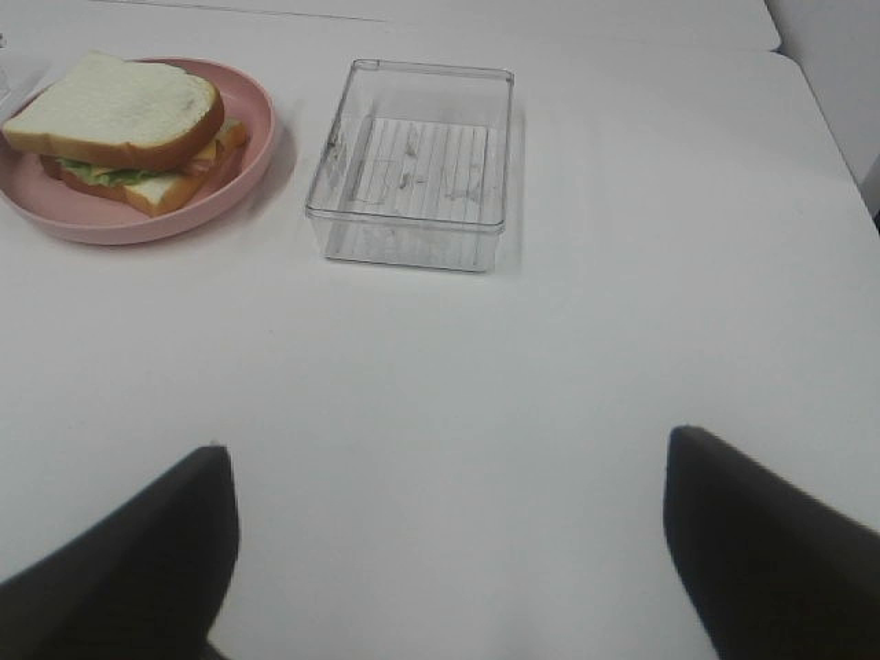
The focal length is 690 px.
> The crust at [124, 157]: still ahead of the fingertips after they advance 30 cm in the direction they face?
Yes
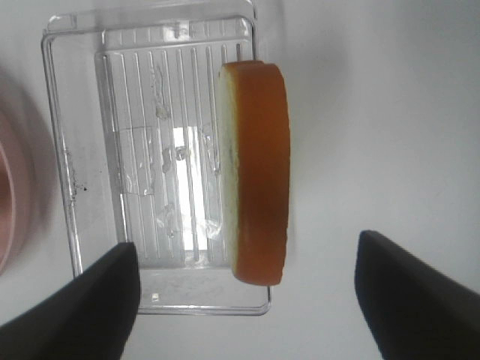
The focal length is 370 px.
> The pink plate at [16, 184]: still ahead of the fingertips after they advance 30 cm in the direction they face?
No
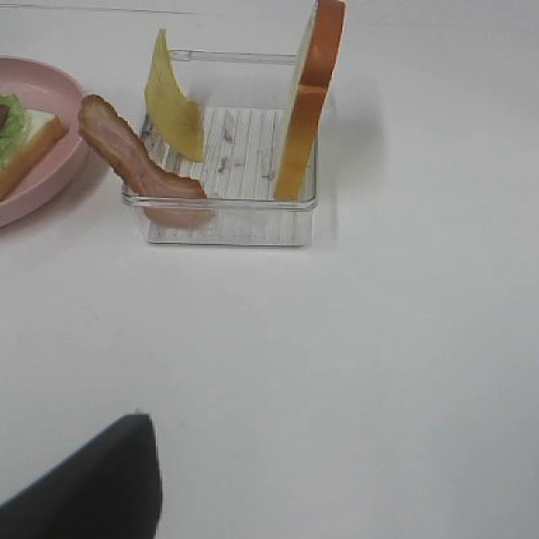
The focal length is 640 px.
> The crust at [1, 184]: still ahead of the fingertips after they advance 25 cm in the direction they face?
Yes
